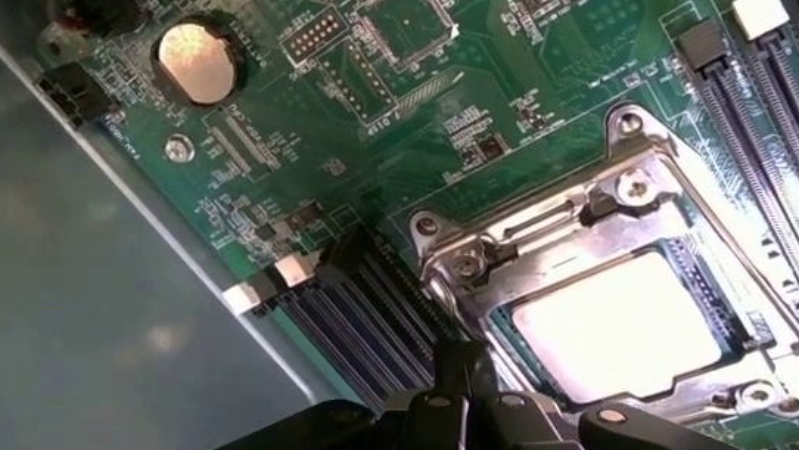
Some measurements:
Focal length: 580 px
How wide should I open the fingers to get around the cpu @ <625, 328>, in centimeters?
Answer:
Maybe 4.3 centimeters.
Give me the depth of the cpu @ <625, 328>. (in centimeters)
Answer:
Roughly 14.7 centimeters from the viewpoint.
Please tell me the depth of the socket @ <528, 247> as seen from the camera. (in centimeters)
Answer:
Estimated at 14.4 centimeters.
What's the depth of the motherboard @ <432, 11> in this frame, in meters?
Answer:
The motherboard @ <432, 11> sits about 0.129 meters away.
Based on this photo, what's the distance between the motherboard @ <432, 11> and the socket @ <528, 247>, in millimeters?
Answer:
Estimated: 61 millimeters.
